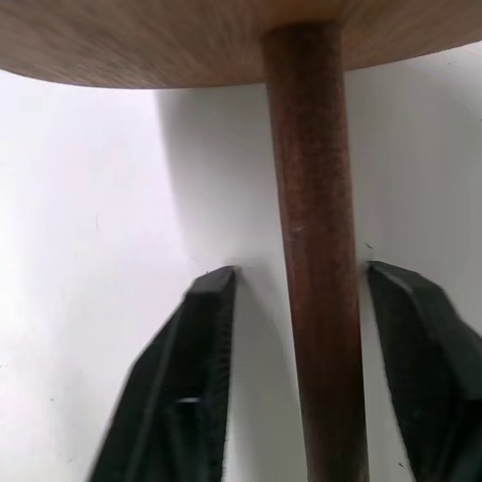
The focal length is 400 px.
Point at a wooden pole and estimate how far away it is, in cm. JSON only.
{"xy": [301, 54], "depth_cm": 6.1}
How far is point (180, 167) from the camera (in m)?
0.103
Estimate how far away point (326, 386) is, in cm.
7.6
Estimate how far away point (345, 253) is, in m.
0.070
